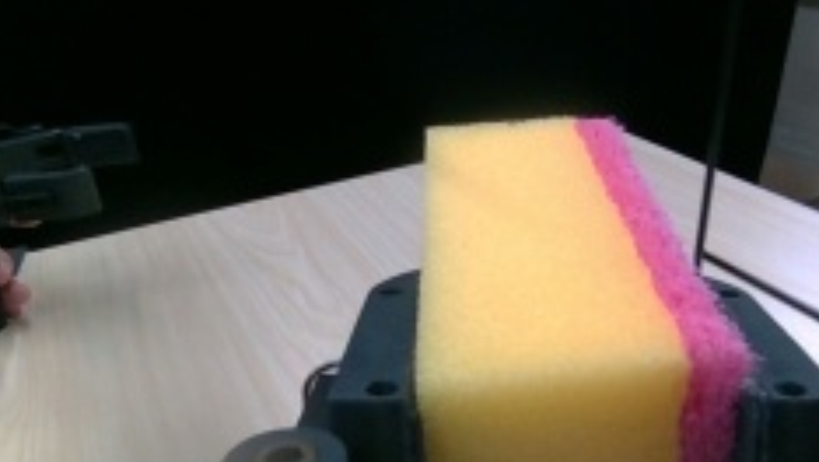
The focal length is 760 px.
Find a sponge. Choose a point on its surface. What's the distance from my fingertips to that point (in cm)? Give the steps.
Where the fingertips would meet: at (545, 330), depth ≈ 11.2 cm
Sponge: at (582, 351), depth ≈ 7.4 cm
Ahead = object depth - fingertip depth = 7.4 - 11.2 = -3.8 cm
Right of the fingertips ≈ 0.1 cm
Down from the fingertips ≈ 0.0 cm
Distance = sqrt(ahead^2 + right^2 + down^2) = sqrt((-3.8)^2 + 0.1^2 + 0.0^2) = 3.8 cm
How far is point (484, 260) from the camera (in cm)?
9.1
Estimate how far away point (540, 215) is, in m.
0.098
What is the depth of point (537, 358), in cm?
7.4
